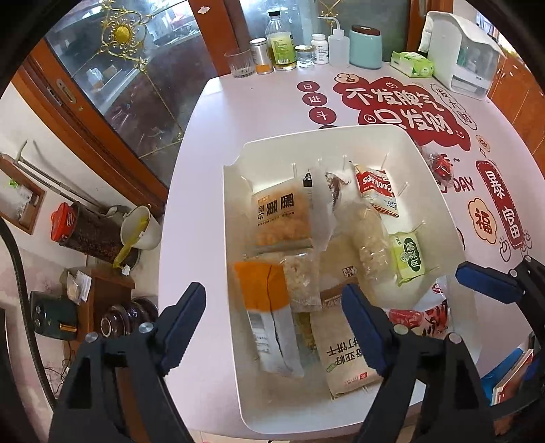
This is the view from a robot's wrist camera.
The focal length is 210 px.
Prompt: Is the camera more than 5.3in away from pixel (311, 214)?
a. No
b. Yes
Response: b

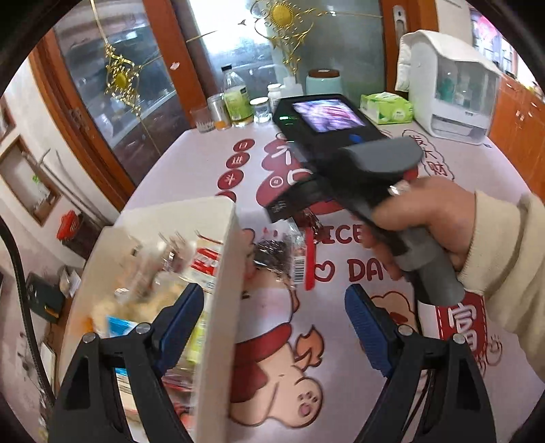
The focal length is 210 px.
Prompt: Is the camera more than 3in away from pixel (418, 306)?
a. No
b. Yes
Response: b

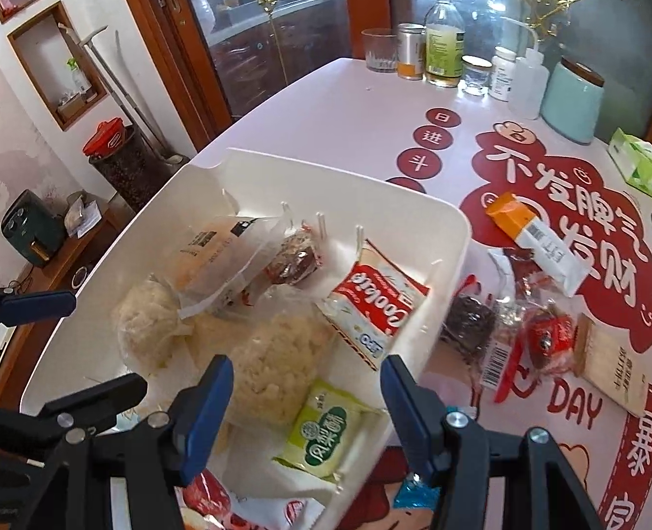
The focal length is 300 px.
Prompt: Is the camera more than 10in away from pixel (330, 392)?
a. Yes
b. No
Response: b

